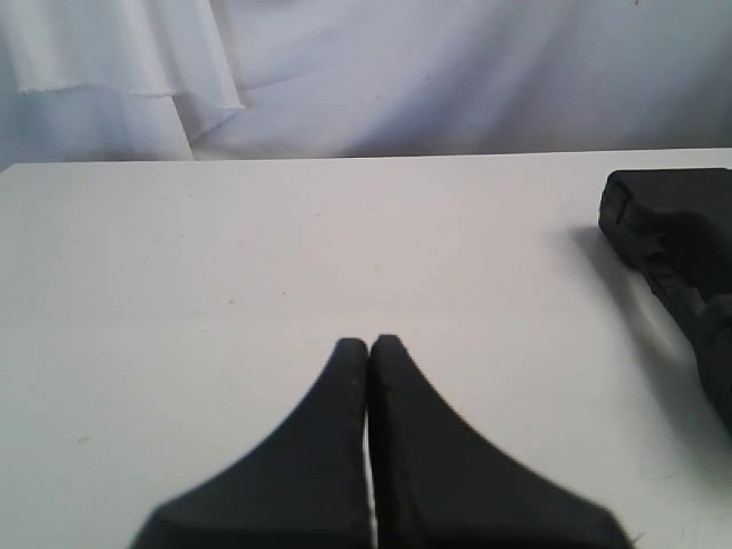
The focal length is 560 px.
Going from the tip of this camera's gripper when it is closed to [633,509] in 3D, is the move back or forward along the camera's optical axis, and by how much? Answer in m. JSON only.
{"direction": "forward", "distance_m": 0.167}

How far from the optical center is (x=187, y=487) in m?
0.312

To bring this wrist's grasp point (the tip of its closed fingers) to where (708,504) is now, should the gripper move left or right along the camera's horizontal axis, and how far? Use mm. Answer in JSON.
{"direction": "right", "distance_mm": 172}

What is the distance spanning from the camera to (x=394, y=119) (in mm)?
825

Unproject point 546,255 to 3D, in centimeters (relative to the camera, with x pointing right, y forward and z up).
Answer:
(15.7, 48.6, -0.6)

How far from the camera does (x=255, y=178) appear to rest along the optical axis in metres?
0.666

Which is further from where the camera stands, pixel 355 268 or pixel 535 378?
pixel 355 268

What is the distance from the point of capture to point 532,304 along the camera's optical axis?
430 millimetres

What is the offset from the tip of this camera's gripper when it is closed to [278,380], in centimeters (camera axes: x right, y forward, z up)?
(-5.9, 25.8, -5.6)

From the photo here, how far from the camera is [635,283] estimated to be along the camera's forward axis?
0.446 m

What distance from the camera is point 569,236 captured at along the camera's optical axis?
511 mm

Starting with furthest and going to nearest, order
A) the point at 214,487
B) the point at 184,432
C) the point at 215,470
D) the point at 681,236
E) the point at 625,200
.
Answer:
the point at 625,200
the point at 681,236
the point at 184,432
the point at 215,470
the point at 214,487

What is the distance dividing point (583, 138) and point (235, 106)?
20.31 inches

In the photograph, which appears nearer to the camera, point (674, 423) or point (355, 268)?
point (674, 423)

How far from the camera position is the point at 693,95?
79.6 cm

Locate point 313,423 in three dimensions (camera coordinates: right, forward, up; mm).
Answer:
(-7, 80, -25)

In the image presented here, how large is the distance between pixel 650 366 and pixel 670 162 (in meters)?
0.351

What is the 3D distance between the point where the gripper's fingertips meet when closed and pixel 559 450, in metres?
0.240

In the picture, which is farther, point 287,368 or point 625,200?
point 625,200

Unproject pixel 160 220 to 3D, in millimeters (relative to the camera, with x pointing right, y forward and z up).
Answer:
(-211, 587, 30)

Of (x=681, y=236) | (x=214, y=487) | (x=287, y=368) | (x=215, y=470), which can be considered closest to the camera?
(x=214, y=487)

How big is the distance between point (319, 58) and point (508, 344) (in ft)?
1.779

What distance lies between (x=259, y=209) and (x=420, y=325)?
25.4 centimetres

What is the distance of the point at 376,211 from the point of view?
1.892ft

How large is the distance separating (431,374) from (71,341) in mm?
270

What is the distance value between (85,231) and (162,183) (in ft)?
0.392

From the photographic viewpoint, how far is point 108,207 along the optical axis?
618 millimetres
